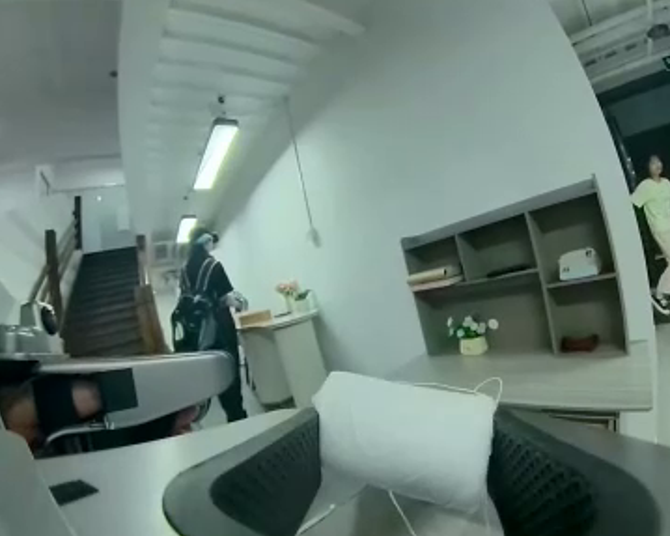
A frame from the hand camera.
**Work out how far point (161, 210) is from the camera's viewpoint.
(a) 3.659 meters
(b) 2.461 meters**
a

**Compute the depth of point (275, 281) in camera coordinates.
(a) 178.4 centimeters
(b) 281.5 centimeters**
b

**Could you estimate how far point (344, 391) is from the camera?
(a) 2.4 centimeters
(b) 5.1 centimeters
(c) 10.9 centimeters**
c

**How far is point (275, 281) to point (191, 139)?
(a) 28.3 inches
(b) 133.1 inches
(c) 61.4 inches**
c

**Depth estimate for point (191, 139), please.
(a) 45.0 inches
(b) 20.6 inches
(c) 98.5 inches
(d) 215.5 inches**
c

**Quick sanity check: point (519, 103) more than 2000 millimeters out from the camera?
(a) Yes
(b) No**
b

